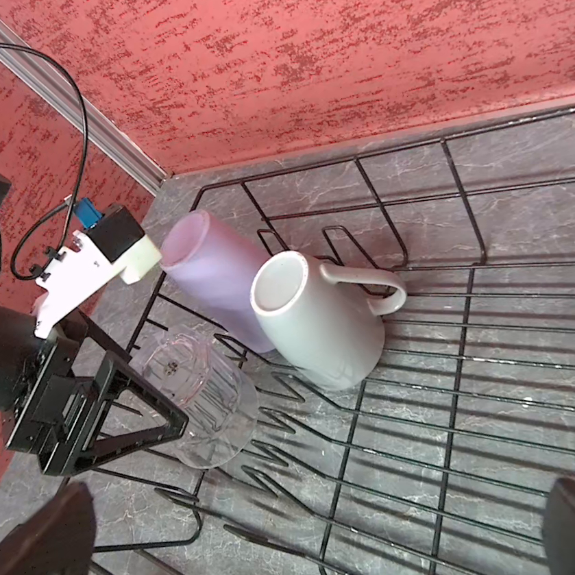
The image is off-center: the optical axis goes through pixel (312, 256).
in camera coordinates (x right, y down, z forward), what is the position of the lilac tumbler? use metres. (-0.084, 0.010, 0.392)
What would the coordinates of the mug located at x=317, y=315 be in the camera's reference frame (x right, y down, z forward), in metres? (0.004, 0.045, 0.335)
